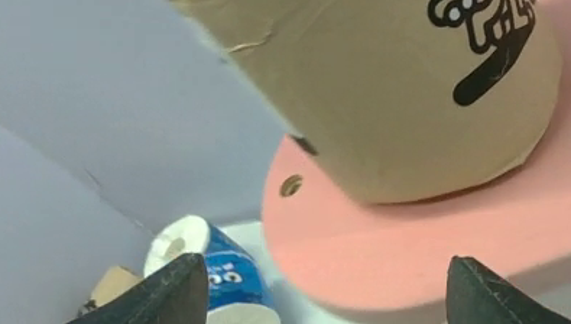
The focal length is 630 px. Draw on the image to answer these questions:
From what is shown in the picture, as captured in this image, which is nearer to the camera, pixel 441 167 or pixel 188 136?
pixel 441 167

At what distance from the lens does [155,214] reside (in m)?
1.025

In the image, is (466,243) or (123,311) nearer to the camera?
(123,311)

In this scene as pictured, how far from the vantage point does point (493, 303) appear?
0.105 metres

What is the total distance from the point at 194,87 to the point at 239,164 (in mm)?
141

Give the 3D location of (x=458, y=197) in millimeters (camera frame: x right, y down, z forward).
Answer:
(64, 13, 227)

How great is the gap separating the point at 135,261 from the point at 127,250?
2.2 centimetres

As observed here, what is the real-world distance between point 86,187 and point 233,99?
371 mm

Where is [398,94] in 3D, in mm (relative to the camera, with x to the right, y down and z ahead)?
(36, -21, 198)

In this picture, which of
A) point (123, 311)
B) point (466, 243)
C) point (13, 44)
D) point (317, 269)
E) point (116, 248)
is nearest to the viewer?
point (123, 311)

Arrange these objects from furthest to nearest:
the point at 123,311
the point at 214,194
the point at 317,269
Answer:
the point at 214,194 → the point at 317,269 → the point at 123,311

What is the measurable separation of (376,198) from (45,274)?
0.798 meters

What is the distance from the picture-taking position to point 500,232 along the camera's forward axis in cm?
20.7

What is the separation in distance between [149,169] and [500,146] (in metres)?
0.758

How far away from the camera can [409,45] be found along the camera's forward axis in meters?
0.189

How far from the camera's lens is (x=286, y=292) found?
0.809 meters

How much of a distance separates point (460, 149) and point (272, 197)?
12.2 cm

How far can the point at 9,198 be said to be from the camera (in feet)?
2.973

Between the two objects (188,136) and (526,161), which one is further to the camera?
(188,136)

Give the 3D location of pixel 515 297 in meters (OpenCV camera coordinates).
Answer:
(0.041, 0.024, 0.108)

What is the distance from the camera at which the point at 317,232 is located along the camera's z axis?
10.57 inches

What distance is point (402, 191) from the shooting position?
0.227 meters

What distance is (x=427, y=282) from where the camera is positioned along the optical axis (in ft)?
0.702
